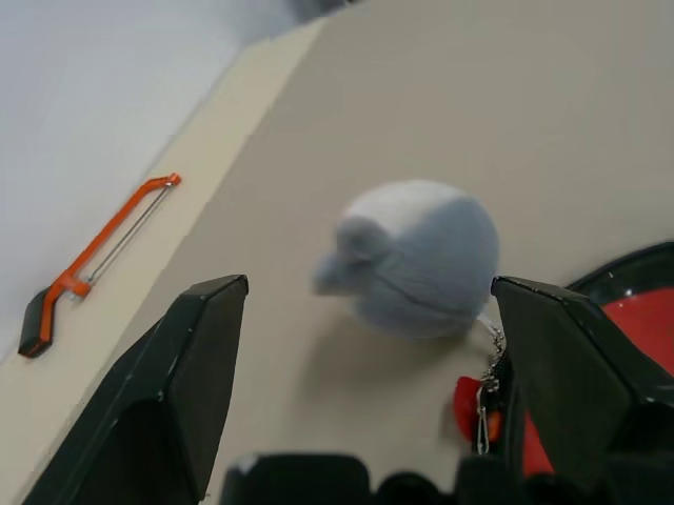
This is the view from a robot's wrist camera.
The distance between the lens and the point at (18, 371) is 50.7 cm.
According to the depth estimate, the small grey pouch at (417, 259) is 16.8 cm from the camera.
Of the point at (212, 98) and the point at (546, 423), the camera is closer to the point at (546, 423).
